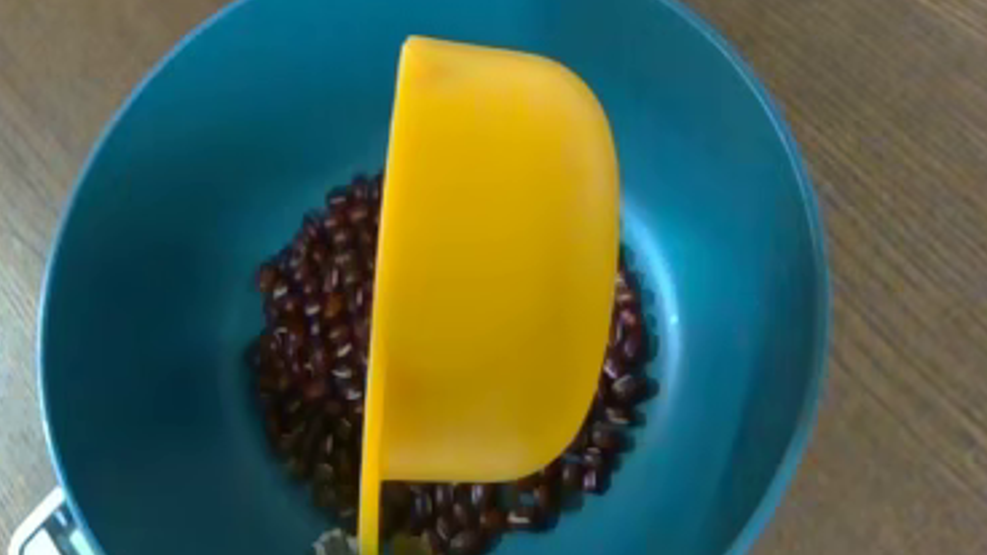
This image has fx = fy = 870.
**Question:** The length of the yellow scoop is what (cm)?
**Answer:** 5.5

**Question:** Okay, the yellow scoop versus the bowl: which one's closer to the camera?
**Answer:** yellow scoop

